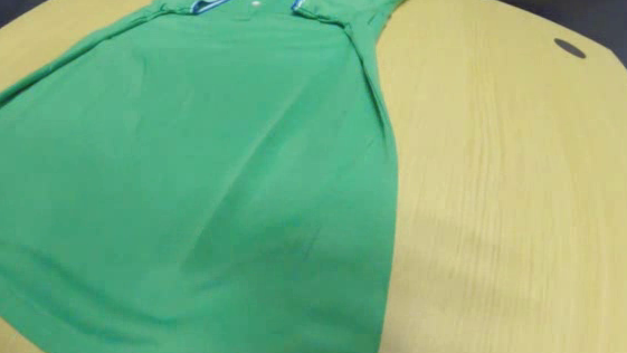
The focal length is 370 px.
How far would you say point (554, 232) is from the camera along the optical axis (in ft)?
0.614

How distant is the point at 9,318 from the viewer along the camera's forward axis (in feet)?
0.414

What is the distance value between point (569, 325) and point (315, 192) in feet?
0.561

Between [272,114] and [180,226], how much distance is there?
0.108 m

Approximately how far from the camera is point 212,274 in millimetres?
157

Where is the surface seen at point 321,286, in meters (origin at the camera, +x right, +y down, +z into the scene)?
(0.004, 0.057, 0.156)

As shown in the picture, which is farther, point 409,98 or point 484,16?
point 484,16

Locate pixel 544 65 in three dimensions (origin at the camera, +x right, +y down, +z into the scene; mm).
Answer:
(282, -166, 352)

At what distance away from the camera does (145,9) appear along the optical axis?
0.366 metres

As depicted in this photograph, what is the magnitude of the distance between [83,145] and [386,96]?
0.223m

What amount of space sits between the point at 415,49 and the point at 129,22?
0.315 meters

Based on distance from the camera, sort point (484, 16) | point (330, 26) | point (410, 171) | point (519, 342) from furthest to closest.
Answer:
point (484, 16), point (330, 26), point (410, 171), point (519, 342)

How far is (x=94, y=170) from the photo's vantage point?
7.75 inches

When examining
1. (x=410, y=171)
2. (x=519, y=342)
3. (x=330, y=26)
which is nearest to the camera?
(x=519, y=342)

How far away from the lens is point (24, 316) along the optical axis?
0.129 meters

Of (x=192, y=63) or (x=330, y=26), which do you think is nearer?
(x=192, y=63)

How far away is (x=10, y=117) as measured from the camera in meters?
0.236

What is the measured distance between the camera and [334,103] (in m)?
0.250

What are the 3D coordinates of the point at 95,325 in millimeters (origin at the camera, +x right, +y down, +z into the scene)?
(-103, 77, 132)

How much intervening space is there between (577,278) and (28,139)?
0.403m

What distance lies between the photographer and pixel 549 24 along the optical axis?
0.493 metres

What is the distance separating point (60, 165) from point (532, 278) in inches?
11.97

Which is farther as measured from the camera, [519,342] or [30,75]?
[30,75]
